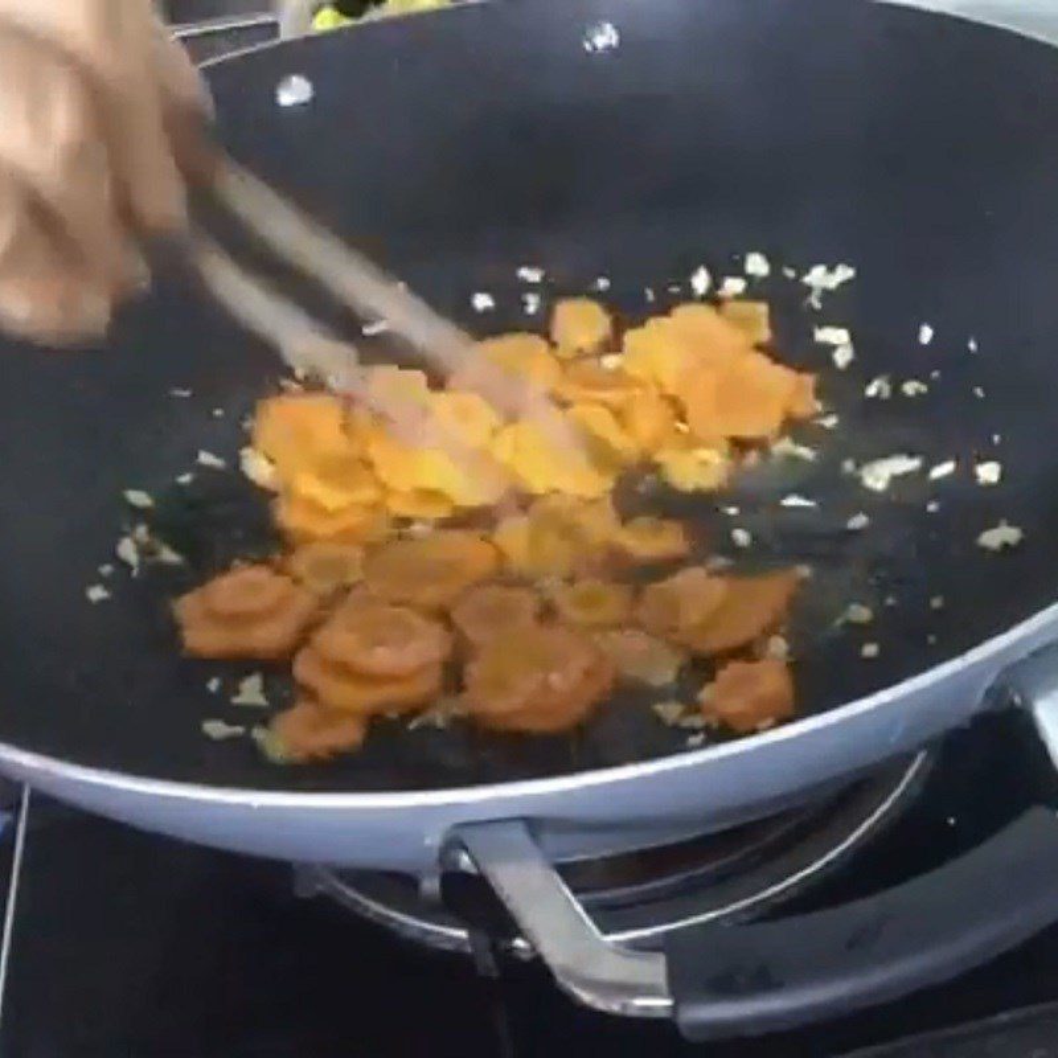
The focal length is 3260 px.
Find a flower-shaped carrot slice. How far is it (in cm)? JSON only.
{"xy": [365, 687], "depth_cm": 85.4}
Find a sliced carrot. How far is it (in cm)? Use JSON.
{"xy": [537, 680], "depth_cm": 84.6}
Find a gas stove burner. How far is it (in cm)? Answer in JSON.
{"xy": [644, 874], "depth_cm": 79.7}
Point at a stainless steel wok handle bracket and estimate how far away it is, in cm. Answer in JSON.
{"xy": [564, 926], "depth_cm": 70.5}
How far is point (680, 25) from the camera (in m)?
0.985
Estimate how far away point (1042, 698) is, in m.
0.745
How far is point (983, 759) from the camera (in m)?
0.822
